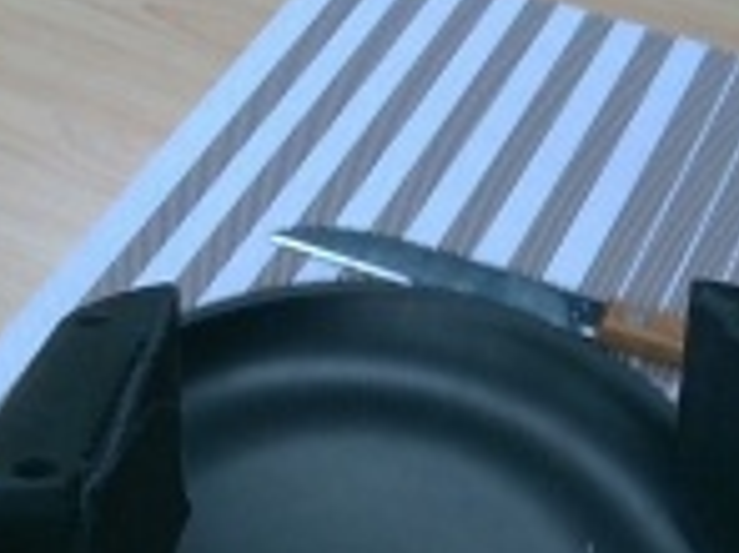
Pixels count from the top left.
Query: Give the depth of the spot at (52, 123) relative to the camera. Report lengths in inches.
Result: Looks like 15.3 in.
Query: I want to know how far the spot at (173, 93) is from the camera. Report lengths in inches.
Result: It's roughly 15.5 in from the lens.
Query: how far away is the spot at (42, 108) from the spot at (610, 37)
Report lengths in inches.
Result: approx 8.1 in
